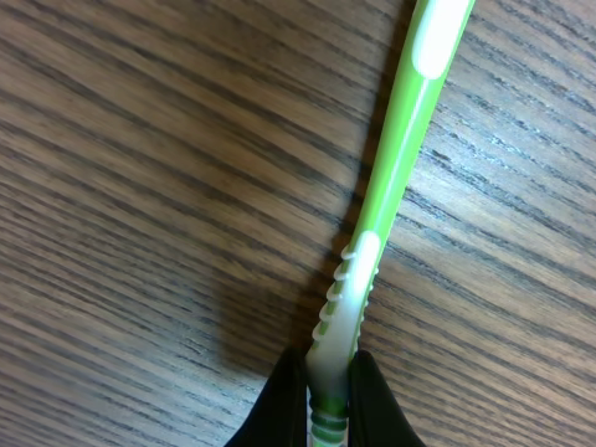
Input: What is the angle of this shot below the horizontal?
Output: Approx. 78 degrees
